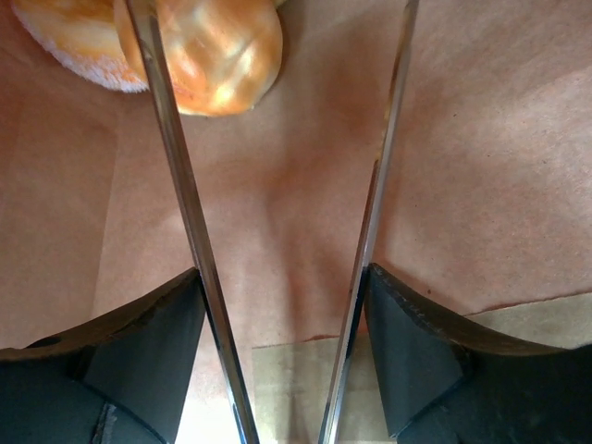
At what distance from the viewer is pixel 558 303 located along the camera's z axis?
11.2 cm

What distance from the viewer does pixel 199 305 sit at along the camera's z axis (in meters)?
0.134

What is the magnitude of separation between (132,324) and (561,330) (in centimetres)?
12.2

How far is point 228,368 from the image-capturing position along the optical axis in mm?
133

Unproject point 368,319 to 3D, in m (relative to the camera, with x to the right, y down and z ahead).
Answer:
(0.027, 0.036, 0.139)

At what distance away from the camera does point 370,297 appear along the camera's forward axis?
0.441 feet

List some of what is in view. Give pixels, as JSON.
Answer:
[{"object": "paper bag", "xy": [288, 185]}, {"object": "fake bread", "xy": [223, 47]}]

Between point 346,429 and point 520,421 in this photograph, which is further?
point 346,429

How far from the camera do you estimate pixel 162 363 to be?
9.9 centimetres

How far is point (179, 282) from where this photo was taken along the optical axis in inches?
4.72

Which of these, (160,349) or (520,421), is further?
(160,349)

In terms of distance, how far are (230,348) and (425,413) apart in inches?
2.99

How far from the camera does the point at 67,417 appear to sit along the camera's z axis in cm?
6.0

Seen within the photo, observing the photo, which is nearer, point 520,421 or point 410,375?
point 520,421

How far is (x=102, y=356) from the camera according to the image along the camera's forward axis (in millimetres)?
69

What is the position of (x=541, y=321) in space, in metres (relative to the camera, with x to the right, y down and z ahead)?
(0.076, 0.030, 0.113)

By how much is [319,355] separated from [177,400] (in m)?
0.061

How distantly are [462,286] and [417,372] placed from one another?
0.055 meters
